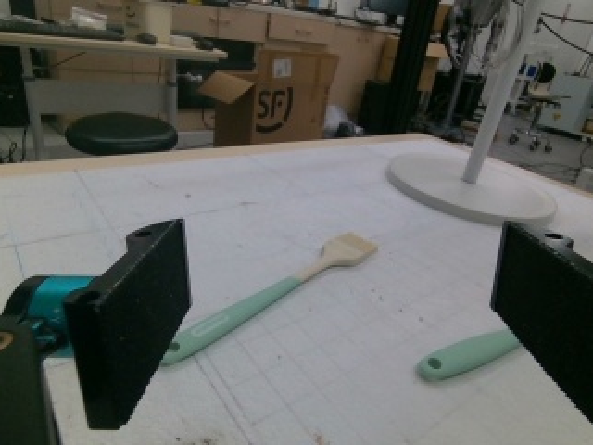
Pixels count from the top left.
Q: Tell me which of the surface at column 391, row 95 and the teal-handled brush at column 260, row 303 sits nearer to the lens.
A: The teal-handled brush at column 260, row 303.
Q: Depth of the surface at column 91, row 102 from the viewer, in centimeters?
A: 182.3cm.
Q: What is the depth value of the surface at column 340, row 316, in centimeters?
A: 26.2cm.
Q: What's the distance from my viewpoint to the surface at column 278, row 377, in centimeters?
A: 21.2cm.
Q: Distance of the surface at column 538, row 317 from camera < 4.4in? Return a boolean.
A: True
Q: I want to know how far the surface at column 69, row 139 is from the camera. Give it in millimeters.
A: 1147mm.
